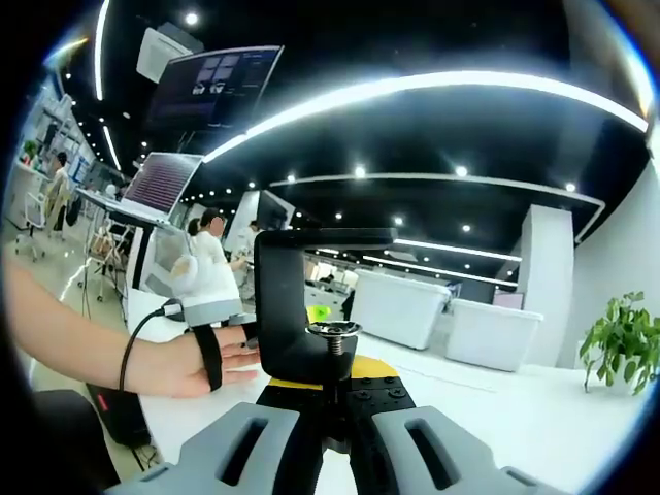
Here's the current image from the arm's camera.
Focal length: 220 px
how much deeper in the frame is the spot at (199,385) than the black C-shaped fixture at (298,304)
Report lengths in metres. 0.065 m
From this vantage point, how far off is the spot at (232,404) in metres? 0.180 m
Which of the two, the spot at (480,409) or the spot at (451,355), is further from the camera? the spot at (451,355)
How far into the scene is the spot at (340,190), counting from the camera in metres? 4.381 m
distance from camera to the spot at (299,162) in metres? 3.720 m
What's the distance from my viewpoint to the spot at (352,139) in metres? 2.850 m
Distance from the spot at (299,162) to the spot at (199,385) in metres? 3.997 m
